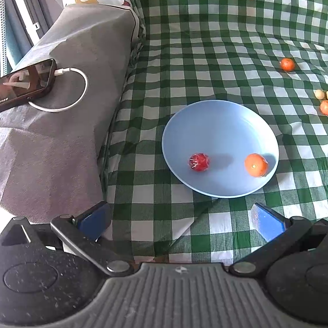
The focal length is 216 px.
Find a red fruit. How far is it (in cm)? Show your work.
Position in the image: (199, 162)
Edges: (188, 162), (209, 162)
Apparent size = 209 - 188 = 21 px
True size ~ 3.2 cm
Depth = focal length * true size / apparent size = 216 * 3.2 / 21 = 32.9 cm
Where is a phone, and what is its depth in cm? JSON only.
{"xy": [13, 87], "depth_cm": 21.9}
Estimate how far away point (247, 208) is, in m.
0.304
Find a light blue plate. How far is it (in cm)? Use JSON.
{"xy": [217, 127], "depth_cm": 38.0}
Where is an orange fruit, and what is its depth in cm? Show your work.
Position in the image: (256, 164)
Edges: (247, 155), (264, 175)
Apparent size = sqrt((264 - 247)**2 + (175 - 155)**2) = 26 px
True size ~ 4.0 cm
Depth = focal length * true size / apparent size = 216 * 4.0 / 26 = 33.2 cm
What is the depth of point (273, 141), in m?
0.343
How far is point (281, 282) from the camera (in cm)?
4.9
